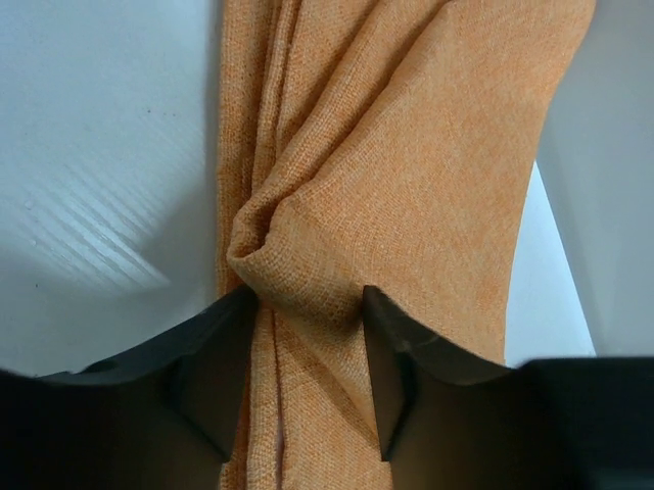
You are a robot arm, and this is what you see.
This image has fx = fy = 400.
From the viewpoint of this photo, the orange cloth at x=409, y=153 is 0.212 m away.
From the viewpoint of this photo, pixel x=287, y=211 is 0.141 m away.
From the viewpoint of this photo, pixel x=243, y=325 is 0.128 m away.
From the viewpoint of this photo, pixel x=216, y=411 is 0.095 m away.
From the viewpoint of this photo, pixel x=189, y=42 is 0.148 m away.
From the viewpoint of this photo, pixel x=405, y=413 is 0.081 m away.
